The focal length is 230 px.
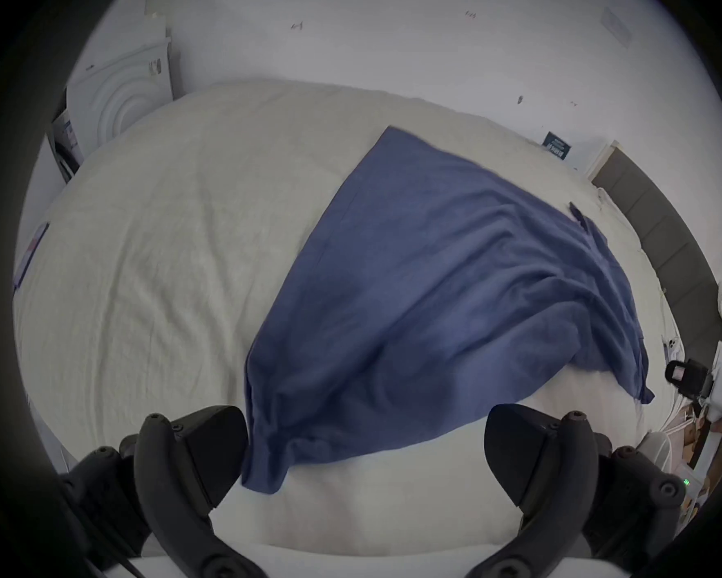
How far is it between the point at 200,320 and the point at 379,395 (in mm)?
154

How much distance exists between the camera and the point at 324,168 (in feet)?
0.92

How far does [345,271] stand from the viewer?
203 mm

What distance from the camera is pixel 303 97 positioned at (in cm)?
48.5

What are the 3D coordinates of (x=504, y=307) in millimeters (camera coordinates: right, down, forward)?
(150, 19, 212)

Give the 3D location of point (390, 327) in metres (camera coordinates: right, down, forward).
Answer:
(0.024, 0.031, 0.183)

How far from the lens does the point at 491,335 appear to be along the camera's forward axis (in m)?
0.20

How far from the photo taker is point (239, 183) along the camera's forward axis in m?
0.24

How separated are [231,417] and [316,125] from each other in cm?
45.4

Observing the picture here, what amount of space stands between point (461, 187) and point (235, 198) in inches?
12.05

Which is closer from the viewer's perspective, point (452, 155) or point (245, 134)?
point (245, 134)

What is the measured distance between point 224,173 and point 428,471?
39.1 centimetres

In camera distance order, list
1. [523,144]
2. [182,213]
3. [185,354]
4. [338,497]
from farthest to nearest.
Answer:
[523,144], [182,213], [185,354], [338,497]

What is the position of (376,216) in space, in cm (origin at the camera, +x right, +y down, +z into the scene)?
(1.7, -8.0, 24.6)

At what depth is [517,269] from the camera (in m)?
0.23

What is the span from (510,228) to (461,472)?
0.30 metres

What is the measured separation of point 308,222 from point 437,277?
13.9cm

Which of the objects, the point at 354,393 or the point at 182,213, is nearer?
the point at 354,393

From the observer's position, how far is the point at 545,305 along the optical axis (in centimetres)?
22.0

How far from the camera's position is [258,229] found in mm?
215

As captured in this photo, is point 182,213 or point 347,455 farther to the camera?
point 182,213

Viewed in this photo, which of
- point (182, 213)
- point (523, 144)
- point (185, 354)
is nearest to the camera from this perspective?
point (185, 354)

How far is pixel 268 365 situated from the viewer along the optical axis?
152mm
